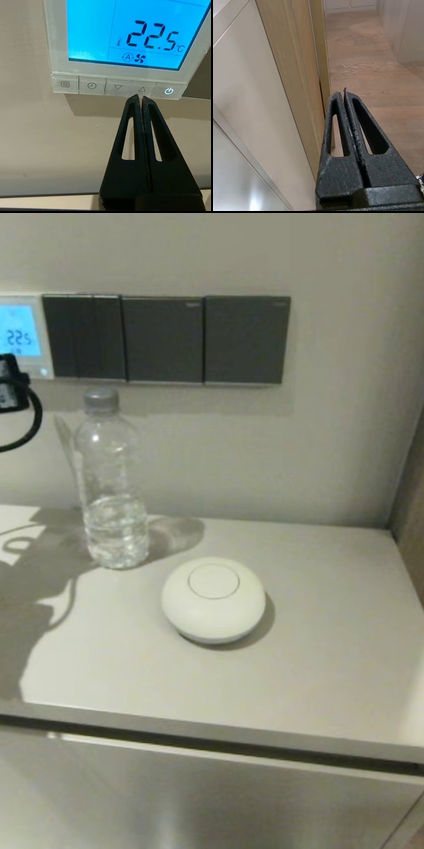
Operator: distance from camera to the point at (110, 104)?
Robot: Looking through the camera, the point at (110, 104) is about 16.1 centimeters away.
Operator: Guess how far the lit power key seen at (169, 90) is from the lens.
Robot: From where the picture was taken, the lit power key seen at (169, 90) is about 12.6 centimeters away.
Operator: What's the as-the-crow-flies distance from the point at (131, 49) to the lit power key seen at (169, 90)?
Robot: distance from the point at (131, 49) to the lit power key seen at (169, 90) is roughly 4.1 centimeters
Operator: Please report the distance between the lens and the point at (131, 49).
Robot: The point at (131, 49) sits 10.4 centimeters from the camera.
